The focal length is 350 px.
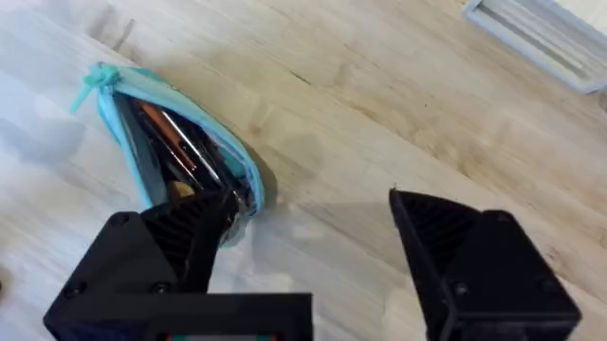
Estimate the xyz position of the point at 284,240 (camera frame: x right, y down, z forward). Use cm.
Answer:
(-2.7, 8.7, 40.2)

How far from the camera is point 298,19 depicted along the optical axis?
1.416 feet

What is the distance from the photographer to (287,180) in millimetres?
410

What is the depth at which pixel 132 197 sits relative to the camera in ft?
1.320

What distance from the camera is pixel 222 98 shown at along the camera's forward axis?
41.8cm

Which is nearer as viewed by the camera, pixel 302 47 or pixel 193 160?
pixel 193 160

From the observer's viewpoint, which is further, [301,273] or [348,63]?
[348,63]

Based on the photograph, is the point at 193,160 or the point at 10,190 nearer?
the point at 193,160

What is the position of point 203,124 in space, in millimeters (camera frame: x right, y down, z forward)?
(-95, -37, 316)

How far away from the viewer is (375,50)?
430 mm

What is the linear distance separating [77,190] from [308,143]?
274 mm

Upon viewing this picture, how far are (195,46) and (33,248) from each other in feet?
0.978

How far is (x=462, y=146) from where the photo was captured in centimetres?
41.9

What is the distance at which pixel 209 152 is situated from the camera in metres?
0.376

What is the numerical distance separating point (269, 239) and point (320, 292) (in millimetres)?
83

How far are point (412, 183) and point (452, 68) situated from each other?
6.03 inches

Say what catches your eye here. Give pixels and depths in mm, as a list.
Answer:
- pens [181,142]: 370 mm
- open bag [112,113]: 317 mm

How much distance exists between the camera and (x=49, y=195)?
400 millimetres
